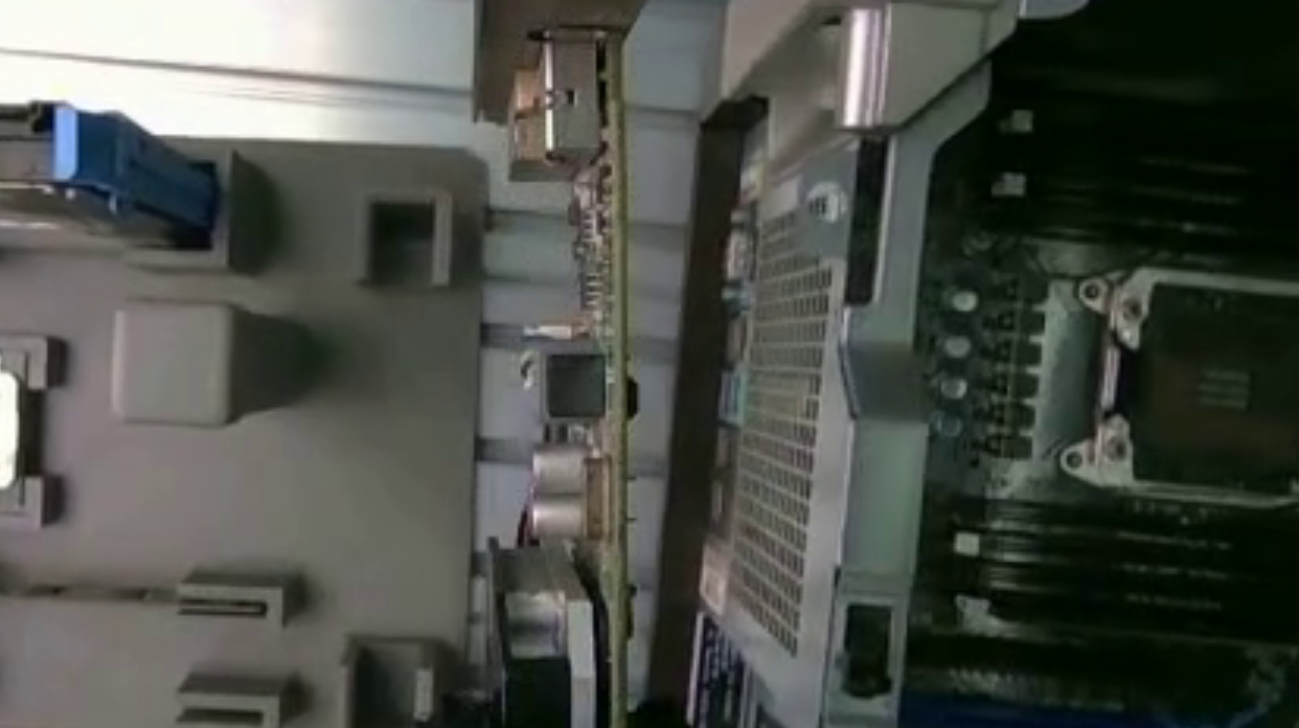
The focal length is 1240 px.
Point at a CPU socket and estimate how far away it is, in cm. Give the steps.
Position in the image: (1225, 378)
Opposite edges: (1204, 501), (1225, 273)
Size in the image = √((1225 − 1204)² + (501 − 273)²) = 229 px
True size ≈ 7.6 cm
Depth = focal length × true size / size in the image = 1240 × 7.6 / 229 = 41.2 cm
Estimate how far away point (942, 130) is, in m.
0.28
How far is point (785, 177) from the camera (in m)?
0.35
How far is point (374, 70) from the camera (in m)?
0.43
